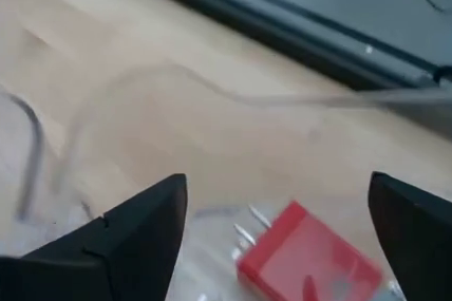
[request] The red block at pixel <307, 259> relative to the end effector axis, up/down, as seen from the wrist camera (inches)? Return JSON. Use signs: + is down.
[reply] {"down_in": 2}
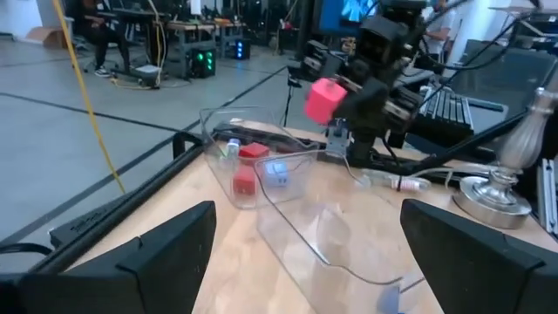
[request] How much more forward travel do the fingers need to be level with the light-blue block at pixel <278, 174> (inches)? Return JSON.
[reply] {"result_in": 15}
